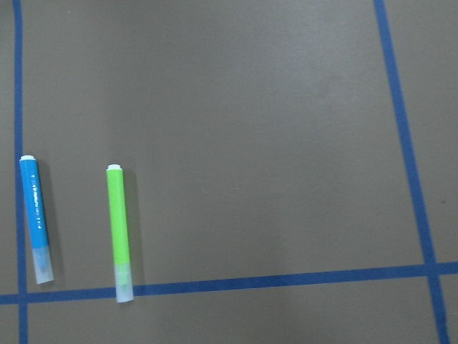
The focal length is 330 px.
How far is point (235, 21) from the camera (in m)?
0.348
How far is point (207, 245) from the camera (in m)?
0.319
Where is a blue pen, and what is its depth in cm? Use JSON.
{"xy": [29, 168], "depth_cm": 34.8}
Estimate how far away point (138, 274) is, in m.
0.325
